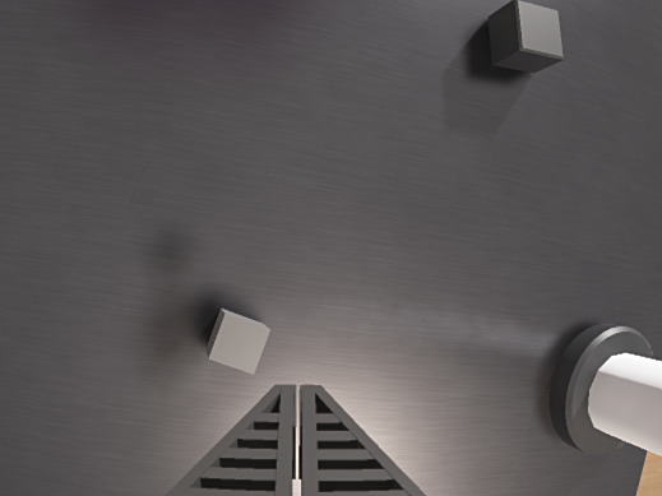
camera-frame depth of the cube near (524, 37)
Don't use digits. twenty-nine centimetres
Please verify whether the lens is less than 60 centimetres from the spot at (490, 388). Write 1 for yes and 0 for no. 1
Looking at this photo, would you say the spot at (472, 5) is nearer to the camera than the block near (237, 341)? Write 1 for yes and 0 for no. 0
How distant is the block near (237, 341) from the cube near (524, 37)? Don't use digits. twenty-three centimetres
